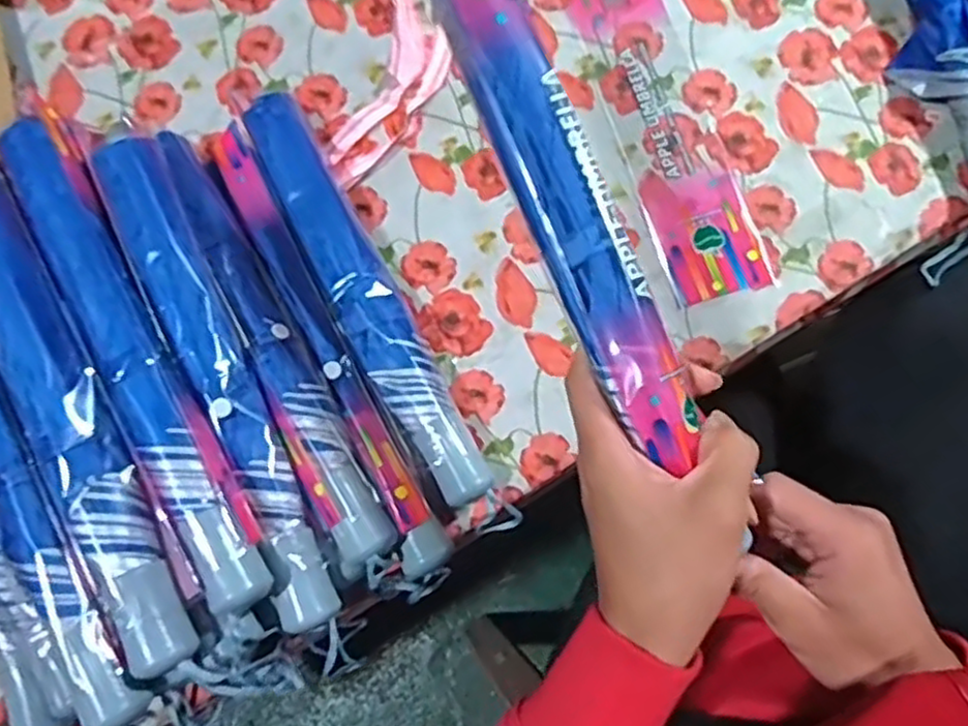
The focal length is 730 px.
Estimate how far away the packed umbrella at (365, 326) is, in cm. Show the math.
Endpoints: (259, 97), (468, 505)
Physical size ≈ 33.6 cm
Size in pixels = √((468 - 259)² + (505 - 97)²) = 458 px
Distance from the camera = focal length · physical size / size in pixels = 730 · 33.6 / 458 = 53.6 cm
